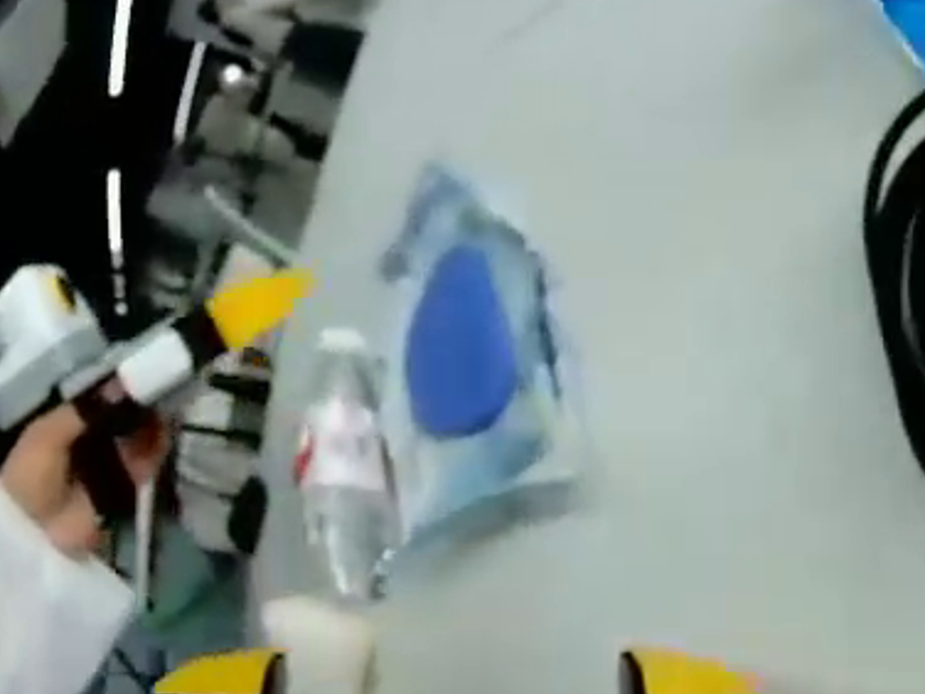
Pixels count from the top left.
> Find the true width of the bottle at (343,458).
0.053 m
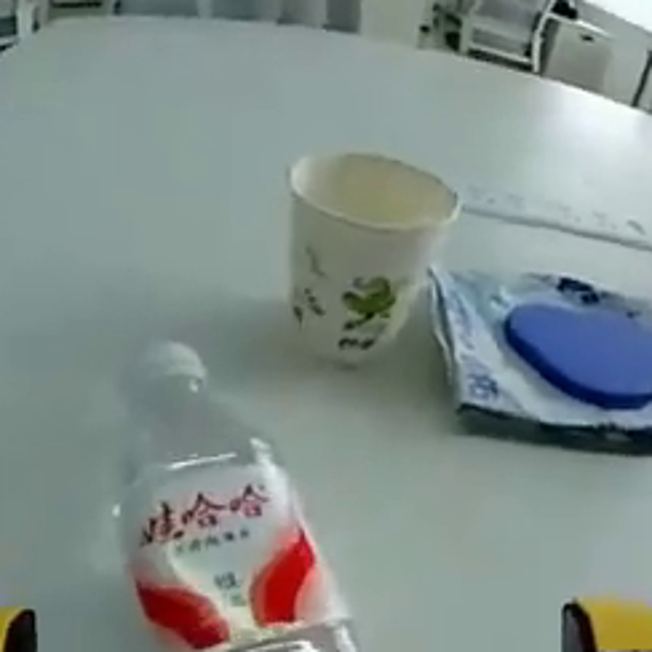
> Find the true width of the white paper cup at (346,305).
0.058 m
